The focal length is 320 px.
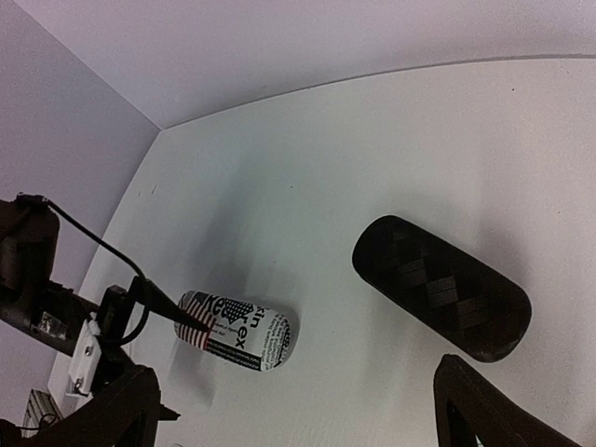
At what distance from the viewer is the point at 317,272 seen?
0.320 meters

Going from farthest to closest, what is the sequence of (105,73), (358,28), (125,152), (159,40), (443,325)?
1. (125,152)
2. (105,73)
3. (159,40)
4. (358,28)
5. (443,325)

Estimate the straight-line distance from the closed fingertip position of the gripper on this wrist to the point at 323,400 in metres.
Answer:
0.188

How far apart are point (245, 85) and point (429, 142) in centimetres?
38.5

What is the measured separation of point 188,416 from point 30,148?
64.4 cm

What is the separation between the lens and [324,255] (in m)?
0.324

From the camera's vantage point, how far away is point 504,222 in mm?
237

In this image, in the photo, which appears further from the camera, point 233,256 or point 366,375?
point 233,256

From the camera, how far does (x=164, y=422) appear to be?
0.323m

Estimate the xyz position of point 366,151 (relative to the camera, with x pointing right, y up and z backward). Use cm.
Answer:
(8.8, 8.5, -36.3)

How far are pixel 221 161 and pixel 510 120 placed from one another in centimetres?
43.0

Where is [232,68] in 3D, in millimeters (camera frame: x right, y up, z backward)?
(-108, 286, -535)

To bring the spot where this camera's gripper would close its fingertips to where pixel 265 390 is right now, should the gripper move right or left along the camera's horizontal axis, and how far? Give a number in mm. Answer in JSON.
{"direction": "left", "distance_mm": 24}

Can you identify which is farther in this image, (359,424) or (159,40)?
(159,40)

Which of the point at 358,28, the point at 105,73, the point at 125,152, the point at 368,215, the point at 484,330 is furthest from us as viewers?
the point at 125,152

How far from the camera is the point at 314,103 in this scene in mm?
463

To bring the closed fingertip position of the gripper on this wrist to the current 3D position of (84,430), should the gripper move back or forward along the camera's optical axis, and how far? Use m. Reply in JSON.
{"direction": "back", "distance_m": 0.040}

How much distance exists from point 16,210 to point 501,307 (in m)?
0.362

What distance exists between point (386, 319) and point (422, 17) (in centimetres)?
37.1

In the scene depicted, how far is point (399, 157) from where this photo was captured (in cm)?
33.2

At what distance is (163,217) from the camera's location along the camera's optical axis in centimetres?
54.4

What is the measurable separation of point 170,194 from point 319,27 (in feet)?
1.271

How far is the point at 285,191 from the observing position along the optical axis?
403 millimetres

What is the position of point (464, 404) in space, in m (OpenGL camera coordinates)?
(0.049, -0.052, -0.073)

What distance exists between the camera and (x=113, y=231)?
64.9cm

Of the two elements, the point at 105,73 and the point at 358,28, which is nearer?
the point at 358,28

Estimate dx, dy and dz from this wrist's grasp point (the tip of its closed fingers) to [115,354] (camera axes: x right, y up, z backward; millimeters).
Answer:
(-120, -37, -90)
